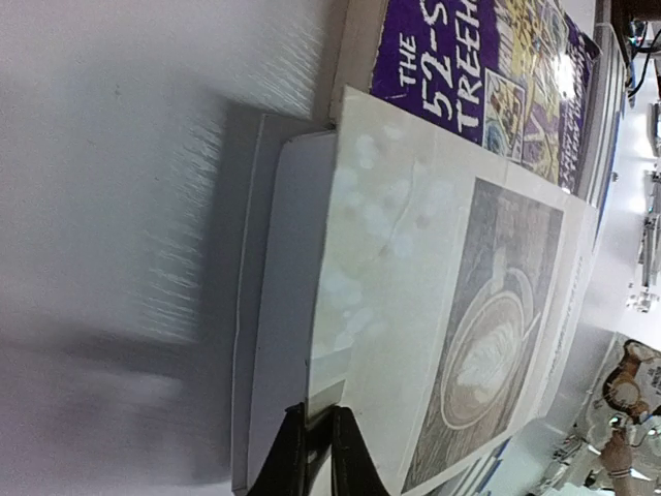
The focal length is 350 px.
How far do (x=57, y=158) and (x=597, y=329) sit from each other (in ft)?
2.086

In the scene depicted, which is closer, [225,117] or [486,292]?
[225,117]

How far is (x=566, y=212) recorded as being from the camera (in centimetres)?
18.0

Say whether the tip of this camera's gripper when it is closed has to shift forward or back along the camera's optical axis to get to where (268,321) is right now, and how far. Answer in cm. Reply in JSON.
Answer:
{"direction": "forward", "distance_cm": 2.4}

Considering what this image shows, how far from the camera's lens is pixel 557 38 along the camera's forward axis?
162 millimetres

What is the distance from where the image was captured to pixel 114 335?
94 millimetres

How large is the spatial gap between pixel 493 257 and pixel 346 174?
0.084 meters

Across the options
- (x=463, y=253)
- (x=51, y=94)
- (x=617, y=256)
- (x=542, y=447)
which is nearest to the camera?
(x=51, y=94)

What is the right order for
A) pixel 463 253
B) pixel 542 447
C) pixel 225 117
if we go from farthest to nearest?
pixel 542 447, pixel 463 253, pixel 225 117

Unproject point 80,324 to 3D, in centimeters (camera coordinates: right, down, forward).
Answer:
(-7.3, 2.5, 8.8)

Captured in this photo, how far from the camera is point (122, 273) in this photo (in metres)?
0.092

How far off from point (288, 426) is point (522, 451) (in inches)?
18.15

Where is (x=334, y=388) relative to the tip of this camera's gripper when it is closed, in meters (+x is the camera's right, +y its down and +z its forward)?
(0.004, -0.013, -0.002)

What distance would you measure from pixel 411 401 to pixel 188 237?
9.6 cm

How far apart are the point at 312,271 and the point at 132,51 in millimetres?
83

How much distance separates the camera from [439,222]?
4.27 inches

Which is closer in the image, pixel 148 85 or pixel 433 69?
pixel 148 85

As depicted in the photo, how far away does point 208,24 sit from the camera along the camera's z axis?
88 millimetres

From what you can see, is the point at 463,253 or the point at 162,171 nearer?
the point at 162,171

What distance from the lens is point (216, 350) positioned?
0.374ft

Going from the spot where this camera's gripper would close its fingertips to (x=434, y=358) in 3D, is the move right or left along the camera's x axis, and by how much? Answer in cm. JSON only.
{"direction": "right", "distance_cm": 4.2}

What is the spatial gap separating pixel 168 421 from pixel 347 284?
0.085 meters

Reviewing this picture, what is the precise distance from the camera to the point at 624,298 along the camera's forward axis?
0.542 m

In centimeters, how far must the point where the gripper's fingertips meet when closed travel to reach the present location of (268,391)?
3.1

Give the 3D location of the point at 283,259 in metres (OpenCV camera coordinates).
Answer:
(-0.012, 0.005, 0.111)

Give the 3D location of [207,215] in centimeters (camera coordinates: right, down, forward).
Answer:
(-3.4, -0.8, 10.3)

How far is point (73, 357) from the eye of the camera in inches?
3.46
